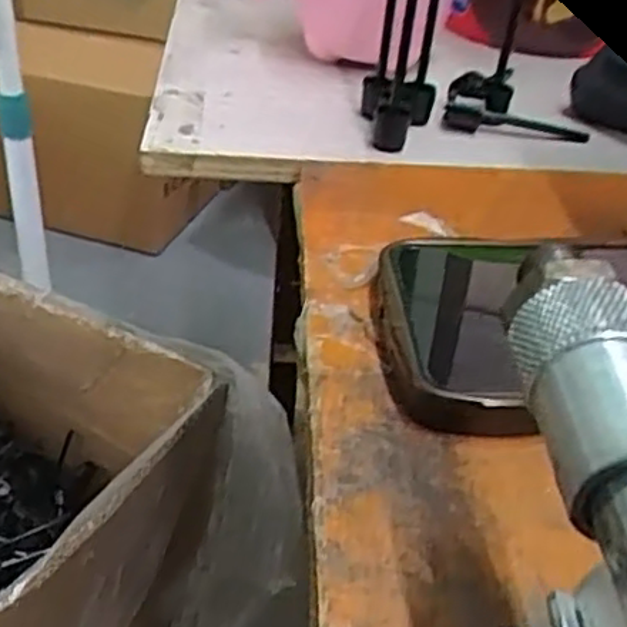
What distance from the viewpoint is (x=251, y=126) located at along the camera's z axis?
1.325 ft

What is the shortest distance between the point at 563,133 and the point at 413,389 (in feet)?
0.69

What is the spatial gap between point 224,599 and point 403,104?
0.40 meters

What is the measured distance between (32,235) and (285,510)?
700 millimetres

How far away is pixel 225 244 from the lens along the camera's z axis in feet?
5.29

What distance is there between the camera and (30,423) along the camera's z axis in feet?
2.84

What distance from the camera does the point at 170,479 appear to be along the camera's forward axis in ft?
1.99

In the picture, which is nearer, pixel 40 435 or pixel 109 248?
pixel 40 435

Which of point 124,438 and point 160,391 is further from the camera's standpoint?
point 124,438

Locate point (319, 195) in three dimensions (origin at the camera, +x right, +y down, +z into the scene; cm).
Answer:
(0.2, -4.4, 32.9)

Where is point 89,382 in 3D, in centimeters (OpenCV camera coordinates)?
(-19.1, 5.9, 73.6)

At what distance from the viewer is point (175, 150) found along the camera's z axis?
0.36m

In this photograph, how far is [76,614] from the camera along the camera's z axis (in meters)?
0.52

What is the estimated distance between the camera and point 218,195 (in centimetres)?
151.9

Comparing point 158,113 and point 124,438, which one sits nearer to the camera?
point 158,113

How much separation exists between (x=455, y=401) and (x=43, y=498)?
26.51 inches

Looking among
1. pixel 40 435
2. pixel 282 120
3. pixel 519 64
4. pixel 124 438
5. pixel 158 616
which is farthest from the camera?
pixel 40 435

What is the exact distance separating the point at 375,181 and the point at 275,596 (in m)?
0.41

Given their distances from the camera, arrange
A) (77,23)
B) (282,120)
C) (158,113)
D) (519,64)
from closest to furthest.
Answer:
(158,113)
(282,120)
(519,64)
(77,23)

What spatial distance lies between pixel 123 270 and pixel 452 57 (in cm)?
117.9

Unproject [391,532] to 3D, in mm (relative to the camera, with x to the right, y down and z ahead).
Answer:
(18, 51, 203)

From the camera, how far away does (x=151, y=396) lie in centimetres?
70.4

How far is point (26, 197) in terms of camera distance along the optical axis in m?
1.16
